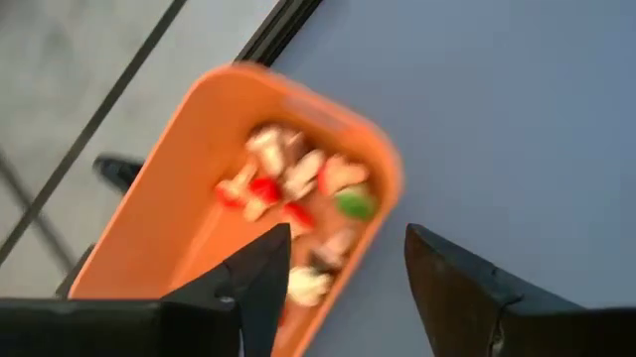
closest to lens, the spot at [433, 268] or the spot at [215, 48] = the spot at [433, 268]
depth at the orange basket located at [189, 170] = 231 millimeters
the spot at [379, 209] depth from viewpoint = 220 millimeters
